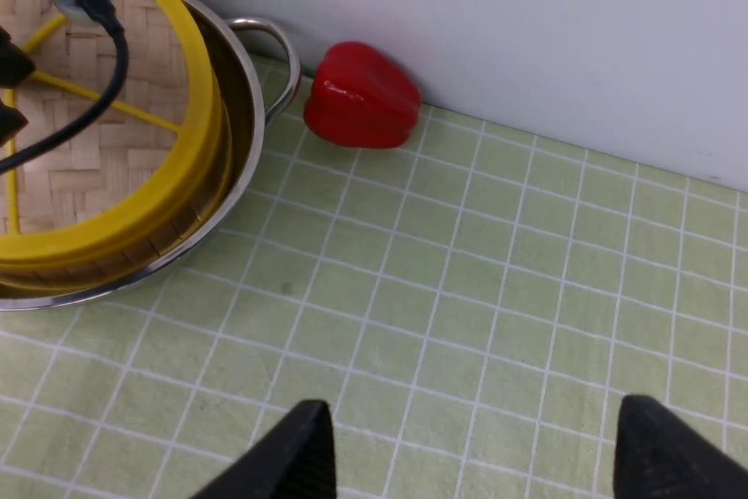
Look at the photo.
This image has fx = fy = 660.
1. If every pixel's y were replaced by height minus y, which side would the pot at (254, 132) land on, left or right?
Left
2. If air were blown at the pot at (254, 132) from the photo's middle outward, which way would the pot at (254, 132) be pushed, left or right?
Left
